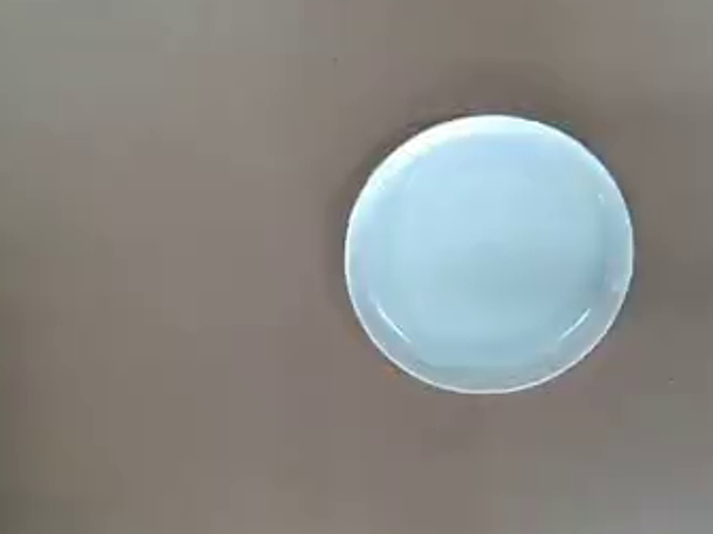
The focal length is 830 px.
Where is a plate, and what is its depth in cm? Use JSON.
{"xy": [490, 232], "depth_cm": 54.3}
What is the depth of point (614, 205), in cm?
52.8
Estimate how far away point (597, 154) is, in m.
0.534
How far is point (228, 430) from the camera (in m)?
0.592
